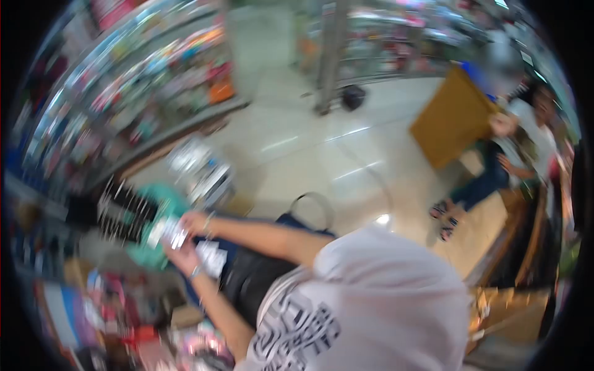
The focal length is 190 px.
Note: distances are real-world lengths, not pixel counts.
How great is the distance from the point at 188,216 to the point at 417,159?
4.143 ft

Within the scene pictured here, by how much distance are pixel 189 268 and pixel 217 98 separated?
1191mm

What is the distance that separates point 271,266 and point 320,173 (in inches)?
36.14

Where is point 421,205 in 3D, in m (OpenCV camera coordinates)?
(0.791, 0.109, 1.015)

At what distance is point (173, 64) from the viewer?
80.9 cm

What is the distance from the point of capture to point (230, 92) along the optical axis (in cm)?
125.1

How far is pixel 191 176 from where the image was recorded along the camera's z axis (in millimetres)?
697

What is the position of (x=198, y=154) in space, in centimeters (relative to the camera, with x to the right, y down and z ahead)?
(-41.0, -13.9, 70.8)

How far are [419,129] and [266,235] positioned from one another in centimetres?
108.5

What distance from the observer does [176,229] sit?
1.470 feet

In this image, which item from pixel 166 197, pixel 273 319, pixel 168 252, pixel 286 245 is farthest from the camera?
pixel 166 197

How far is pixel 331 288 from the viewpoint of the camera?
195mm

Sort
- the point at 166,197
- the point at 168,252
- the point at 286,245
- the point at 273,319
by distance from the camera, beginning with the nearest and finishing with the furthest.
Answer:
the point at 273,319
the point at 286,245
the point at 168,252
the point at 166,197

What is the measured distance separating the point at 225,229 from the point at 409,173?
44.75 inches

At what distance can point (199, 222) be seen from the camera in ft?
1.54

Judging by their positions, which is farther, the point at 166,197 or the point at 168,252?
the point at 166,197

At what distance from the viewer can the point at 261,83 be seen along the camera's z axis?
145.1 cm

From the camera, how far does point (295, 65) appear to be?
58.68 inches

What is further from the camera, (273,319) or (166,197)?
(166,197)

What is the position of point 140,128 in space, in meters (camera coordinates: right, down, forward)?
(-1.173, -0.447, 1.013)

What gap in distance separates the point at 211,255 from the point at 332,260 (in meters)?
0.37

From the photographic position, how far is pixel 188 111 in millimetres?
1117
